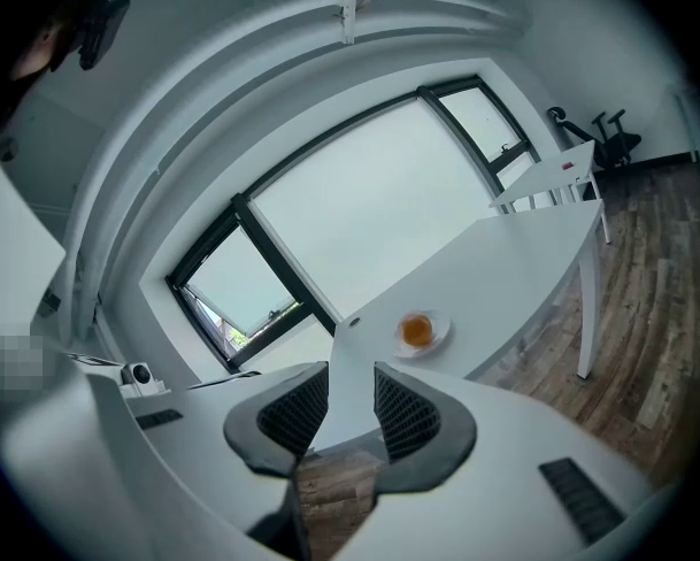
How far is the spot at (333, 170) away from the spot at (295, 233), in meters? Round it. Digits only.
0.36

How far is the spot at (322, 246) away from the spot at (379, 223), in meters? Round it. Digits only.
0.30

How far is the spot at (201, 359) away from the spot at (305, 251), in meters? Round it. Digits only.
1.04

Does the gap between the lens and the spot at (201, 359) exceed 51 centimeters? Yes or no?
Yes

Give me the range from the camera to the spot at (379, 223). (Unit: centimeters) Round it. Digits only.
80

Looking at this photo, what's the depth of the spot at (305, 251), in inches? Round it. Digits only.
33

